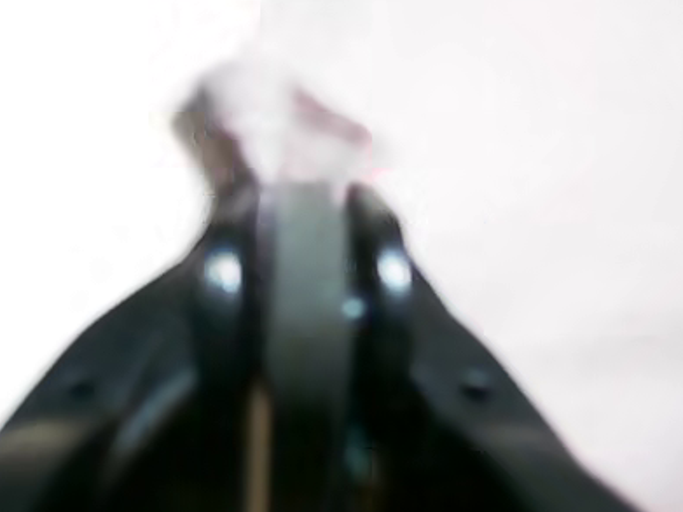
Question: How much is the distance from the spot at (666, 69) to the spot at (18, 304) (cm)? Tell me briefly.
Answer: Somewhere around 31.8 cm.

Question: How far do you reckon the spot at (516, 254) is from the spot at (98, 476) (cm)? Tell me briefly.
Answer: I'd say 32.3 cm.

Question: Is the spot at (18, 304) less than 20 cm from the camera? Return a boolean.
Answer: false

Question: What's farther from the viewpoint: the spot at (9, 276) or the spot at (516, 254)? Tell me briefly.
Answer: The spot at (516, 254) is further.

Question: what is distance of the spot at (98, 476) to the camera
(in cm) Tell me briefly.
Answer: It's 7.7 cm away.

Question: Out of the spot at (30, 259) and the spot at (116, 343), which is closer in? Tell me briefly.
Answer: It looks like the spot at (116, 343) is nearer.

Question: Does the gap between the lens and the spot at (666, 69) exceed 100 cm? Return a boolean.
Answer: false

